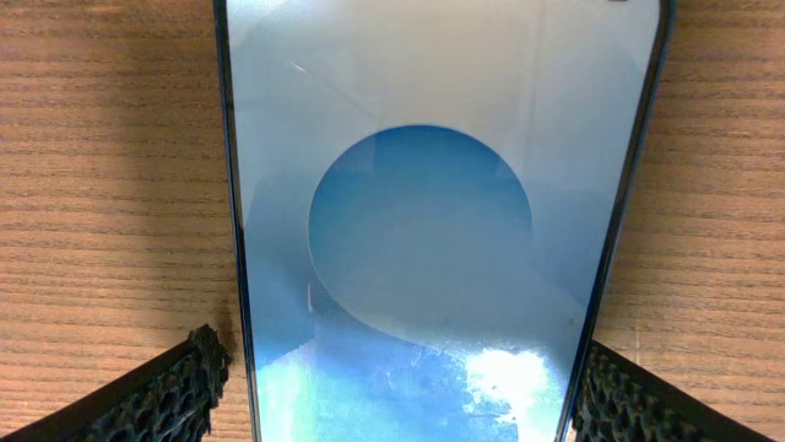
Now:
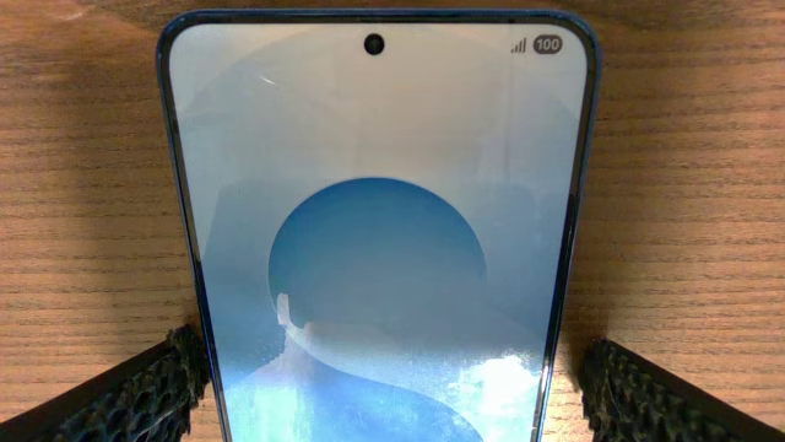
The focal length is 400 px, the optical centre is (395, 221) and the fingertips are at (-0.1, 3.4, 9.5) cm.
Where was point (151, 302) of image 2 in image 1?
[194, 285]
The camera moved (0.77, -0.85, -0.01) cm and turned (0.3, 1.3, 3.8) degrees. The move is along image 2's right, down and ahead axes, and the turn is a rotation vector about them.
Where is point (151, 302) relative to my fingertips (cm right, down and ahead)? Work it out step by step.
Same point in image 1: (194, 285)
Lens distortion: small
Without the rotation = (194, 285) rotated by (-0.3, -1.3, -3.8) degrees = (187, 302)
Shift in x = 187 - 151 = 36 px
Pixels from centre = 187 - 395 = -208 px
Depth = (focal length · move right - pixels from centre · move ahead) / shift = (400 · 0.77 - (-208) · (-0.01)) / 36 = (308 - 2.08) / 36 = 305.92 / 36 = 8.5 cm
Right of the camera = (x - centre x) · depth / focal length = (151 - 395) · 8.5 / 400 = -5.2 cm
Down from the camera = (y - centre y) · depth / focal length = (302 - 221) · 8.5 / 400 = 1.7 cm
From the fingertips = (right, down, depth) - fingertips = (-5.2, 1.7, 8.5) - (-0.1, 3.4, 9.5) = (-5.1, -1.7, -1.0) cm
Between the fingers? no
